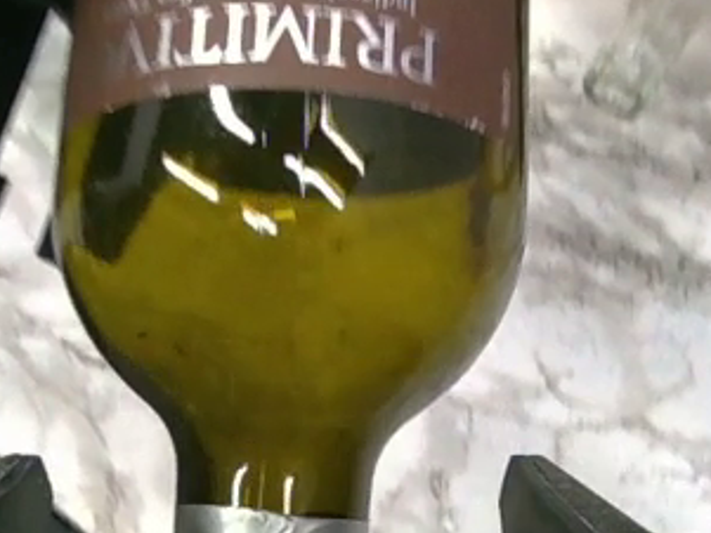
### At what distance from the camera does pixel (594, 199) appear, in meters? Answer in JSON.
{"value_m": 0.493}

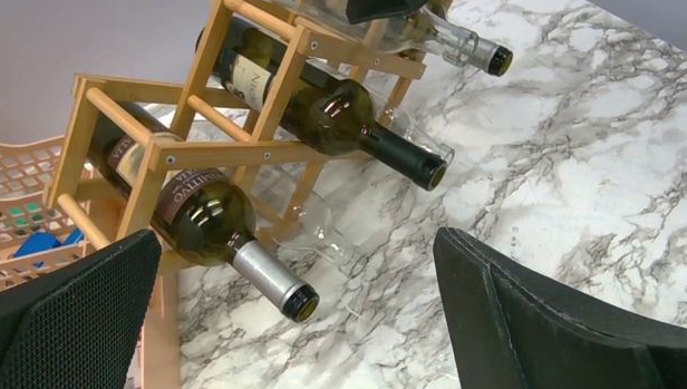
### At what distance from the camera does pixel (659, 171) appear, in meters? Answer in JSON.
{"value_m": 0.563}

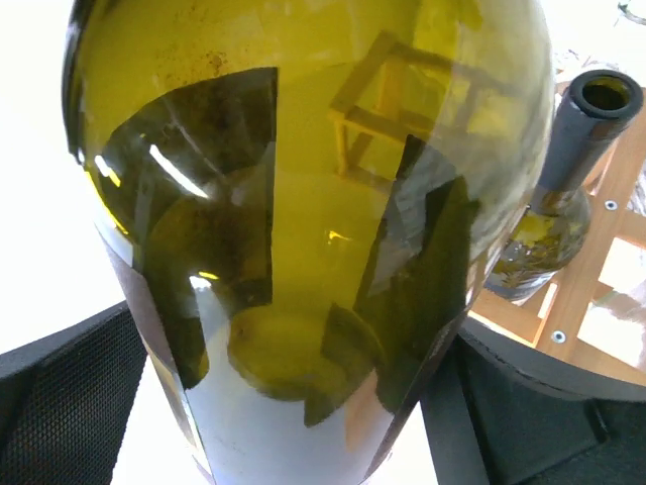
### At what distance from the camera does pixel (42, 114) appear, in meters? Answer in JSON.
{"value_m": 0.447}

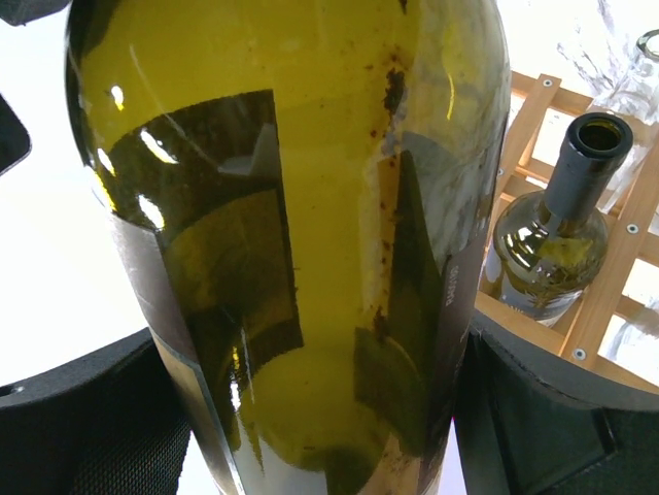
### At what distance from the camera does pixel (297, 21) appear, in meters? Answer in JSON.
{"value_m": 0.053}

